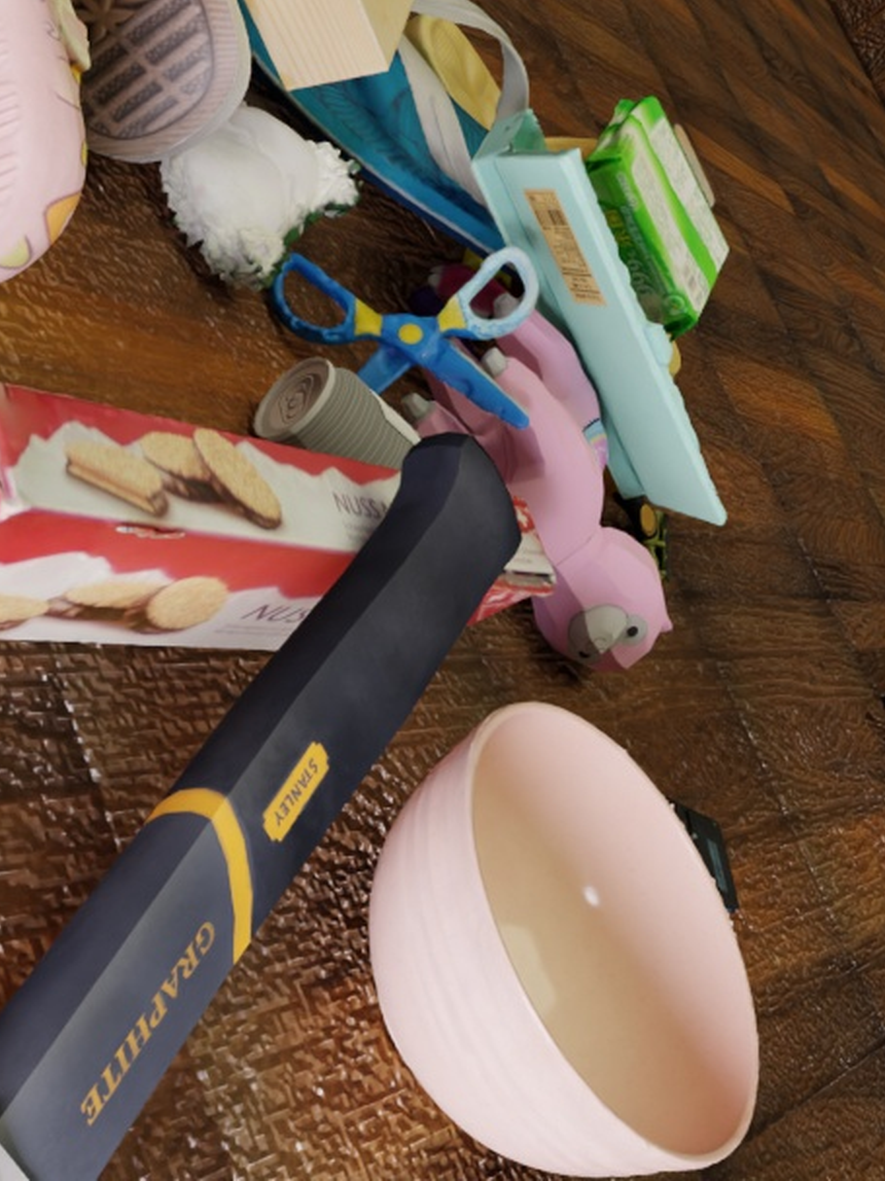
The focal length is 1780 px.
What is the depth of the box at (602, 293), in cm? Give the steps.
Opposite edges: (505, 119), (694, 519)
Actual size ≈ 20.5 cm
Size in the image = √((694 − 505)² + (519 − 119)²) = 442 px
Distance from the camera = focal length × actual size ÷ size in the image = 1780 × 20.5 ÷ 442 = 82.6 cm
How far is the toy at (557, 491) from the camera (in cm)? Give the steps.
Opposite edges: (471, 350), (646, 656)
Actual size ≈ 15.6 cm
Size in the image = √((646 − 471)² + (656 − 350)²) = 353 px
Distance from the camera = focal length × actual size ÷ size in the image = 1780 × 15.6 ÷ 353 = 78.7 cm
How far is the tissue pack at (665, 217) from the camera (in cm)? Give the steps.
Opposite edges: (617, 104), (702, 314)
Actual size ≈ 12.2 cm
Size in the image = √((702 − 617)² + (314 − 104)²) = 227 px
Distance from the camera = focal length × actual size ÷ size in the image = 1780 × 12.2 ÷ 227 = 95.7 cm
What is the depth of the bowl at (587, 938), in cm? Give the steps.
Opposite edges: (564, 708), (564, 1177)
Actual size ≈ 14.9 cm
Size in the image = 1177 − 708 = 469 px
Distance from the camera = focal length × actual size ÷ size in the image = 1780 × 14.9 ÷ 469 = 56.6 cm
